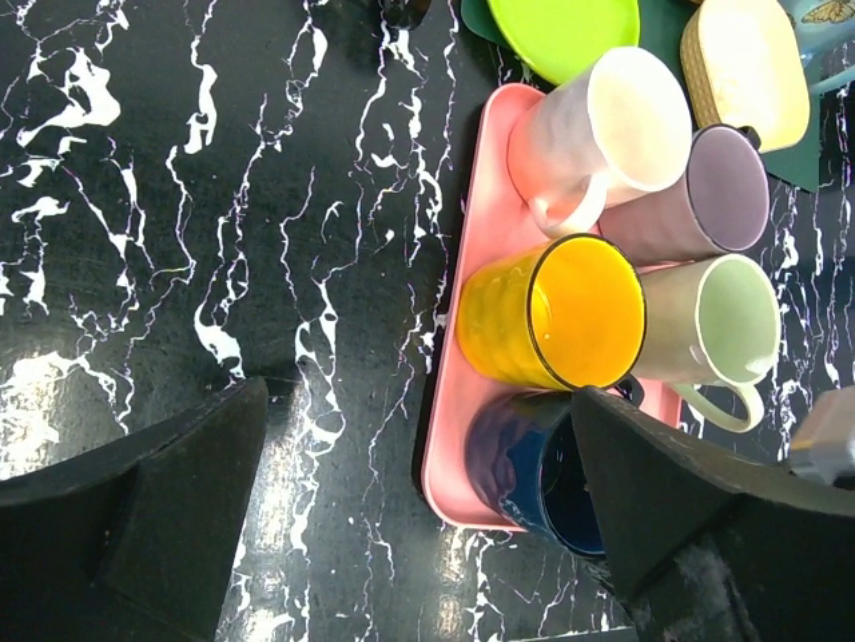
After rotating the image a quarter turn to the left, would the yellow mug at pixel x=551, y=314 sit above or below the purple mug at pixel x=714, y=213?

below

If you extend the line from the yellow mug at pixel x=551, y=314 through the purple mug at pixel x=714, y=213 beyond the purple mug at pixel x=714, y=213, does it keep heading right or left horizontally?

right

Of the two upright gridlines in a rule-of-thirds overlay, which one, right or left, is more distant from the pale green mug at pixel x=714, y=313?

left

